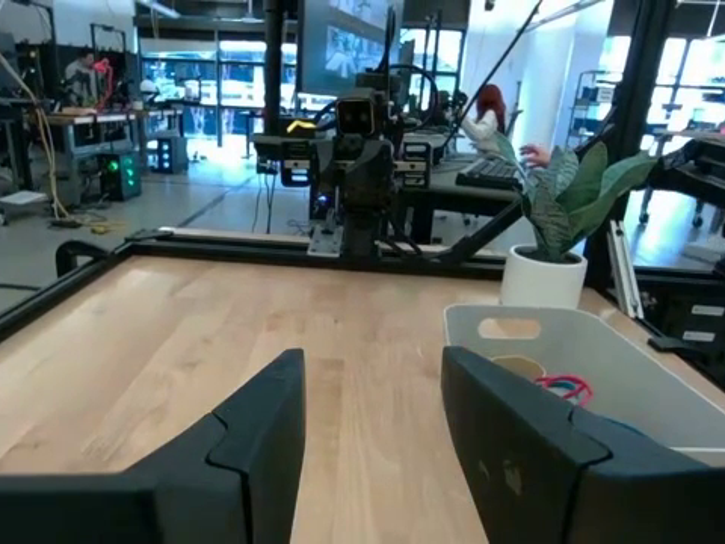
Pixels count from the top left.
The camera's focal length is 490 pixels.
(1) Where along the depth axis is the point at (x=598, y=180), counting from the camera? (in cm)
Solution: 58.0 cm
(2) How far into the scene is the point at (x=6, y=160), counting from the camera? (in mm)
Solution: 4015 mm
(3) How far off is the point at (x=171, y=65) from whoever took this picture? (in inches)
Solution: 187.1 in
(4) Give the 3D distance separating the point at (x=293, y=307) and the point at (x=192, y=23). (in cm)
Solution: 496.4 cm
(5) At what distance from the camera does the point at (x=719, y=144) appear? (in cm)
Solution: 83.9 cm
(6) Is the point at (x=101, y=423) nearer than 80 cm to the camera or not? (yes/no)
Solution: Yes
